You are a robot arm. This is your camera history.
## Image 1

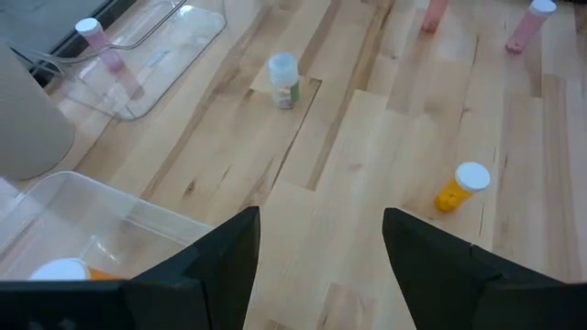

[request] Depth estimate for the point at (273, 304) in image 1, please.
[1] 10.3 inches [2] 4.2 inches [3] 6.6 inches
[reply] [1]
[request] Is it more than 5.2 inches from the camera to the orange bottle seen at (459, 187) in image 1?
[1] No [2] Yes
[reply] [2]
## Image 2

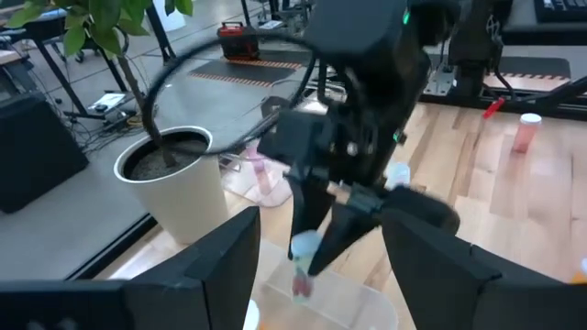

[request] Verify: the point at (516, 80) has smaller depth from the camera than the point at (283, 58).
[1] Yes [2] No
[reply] [1]
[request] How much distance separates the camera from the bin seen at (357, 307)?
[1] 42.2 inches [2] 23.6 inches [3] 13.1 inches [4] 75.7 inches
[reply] [3]
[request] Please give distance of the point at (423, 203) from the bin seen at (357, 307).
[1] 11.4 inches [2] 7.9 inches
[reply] [2]
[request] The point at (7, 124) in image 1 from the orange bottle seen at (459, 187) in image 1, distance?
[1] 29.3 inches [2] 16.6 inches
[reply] [2]
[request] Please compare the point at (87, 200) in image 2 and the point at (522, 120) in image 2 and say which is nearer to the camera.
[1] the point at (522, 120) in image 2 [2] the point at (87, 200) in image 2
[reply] [1]
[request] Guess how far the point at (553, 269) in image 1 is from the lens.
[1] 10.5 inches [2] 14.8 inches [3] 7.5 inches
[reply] [1]
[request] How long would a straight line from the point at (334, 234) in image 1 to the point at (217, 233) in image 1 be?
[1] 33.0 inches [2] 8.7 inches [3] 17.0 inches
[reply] [2]
